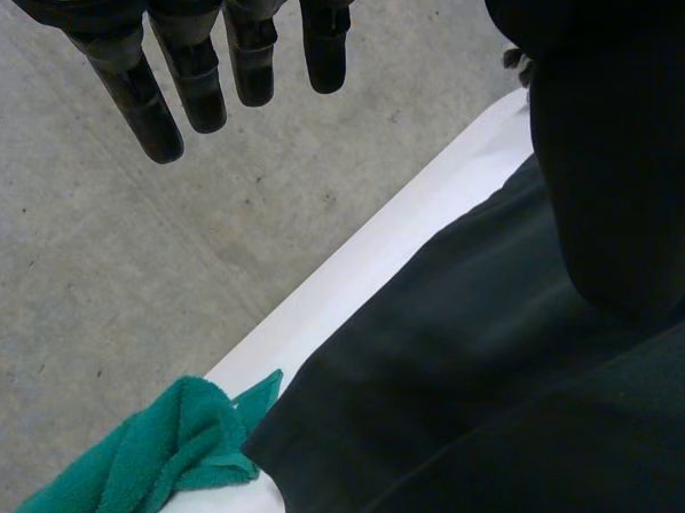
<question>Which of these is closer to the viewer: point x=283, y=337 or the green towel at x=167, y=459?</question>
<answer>the green towel at x=167, y=459</answer>
